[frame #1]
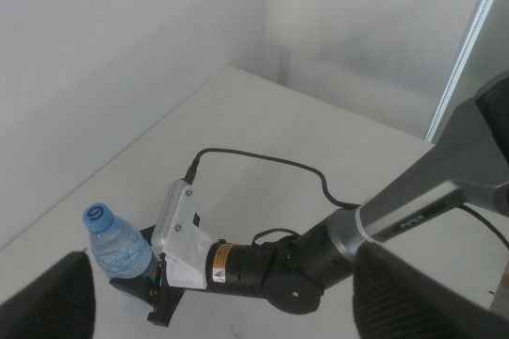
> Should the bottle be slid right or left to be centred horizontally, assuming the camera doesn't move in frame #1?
right
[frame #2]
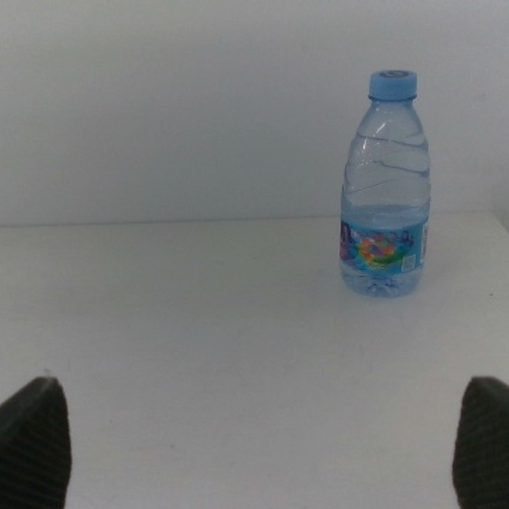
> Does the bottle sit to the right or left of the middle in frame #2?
right
